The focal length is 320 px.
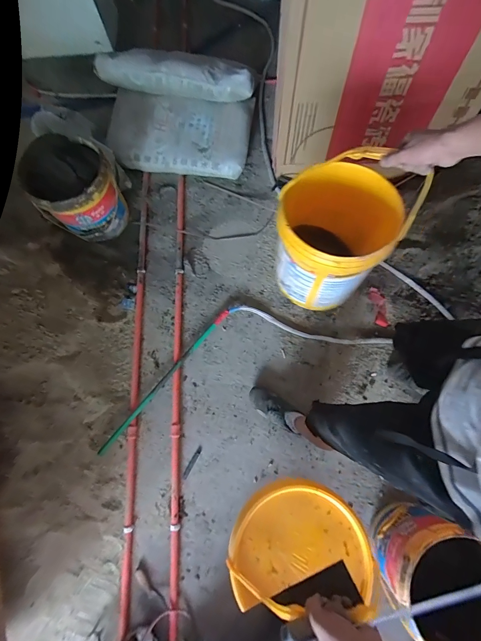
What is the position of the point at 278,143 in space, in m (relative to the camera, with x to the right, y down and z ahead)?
(0.175, -0.816, 1.465)

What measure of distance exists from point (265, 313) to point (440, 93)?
3.689 ft

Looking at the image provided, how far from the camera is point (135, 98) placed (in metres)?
1.554

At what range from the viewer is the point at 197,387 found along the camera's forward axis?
4.354 ft

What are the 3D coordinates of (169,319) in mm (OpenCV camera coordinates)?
(-314, -6, 1395)

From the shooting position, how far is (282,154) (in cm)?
149.6

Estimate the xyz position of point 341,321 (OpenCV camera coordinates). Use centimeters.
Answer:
(44.0, 0.3, 138.0)

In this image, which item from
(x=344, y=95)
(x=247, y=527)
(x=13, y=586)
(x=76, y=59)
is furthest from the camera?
(x=76, y=59)

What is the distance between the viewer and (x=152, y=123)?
1.529m

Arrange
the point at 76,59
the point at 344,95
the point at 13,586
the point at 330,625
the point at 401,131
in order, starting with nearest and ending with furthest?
the point at 330,625 → the point at 13,586 → the point at 344,95 → the point at 401,131 → the point at 76,59

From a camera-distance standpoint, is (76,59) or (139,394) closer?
(139,394)

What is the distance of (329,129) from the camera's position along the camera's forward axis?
4.502ft

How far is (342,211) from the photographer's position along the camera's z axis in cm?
104.9

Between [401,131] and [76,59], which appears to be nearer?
[401,131]

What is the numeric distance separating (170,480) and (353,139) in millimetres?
1644

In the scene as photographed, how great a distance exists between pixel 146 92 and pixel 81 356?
1248 mm

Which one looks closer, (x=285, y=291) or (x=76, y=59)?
(x=285, y=291)

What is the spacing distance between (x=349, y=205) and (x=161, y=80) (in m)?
1.067

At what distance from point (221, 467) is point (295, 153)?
1.408 metres

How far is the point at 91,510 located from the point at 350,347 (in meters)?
1.198

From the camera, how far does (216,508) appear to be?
47.63 inches

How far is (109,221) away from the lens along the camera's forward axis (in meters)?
1.399

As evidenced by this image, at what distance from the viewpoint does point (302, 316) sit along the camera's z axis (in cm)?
138.3
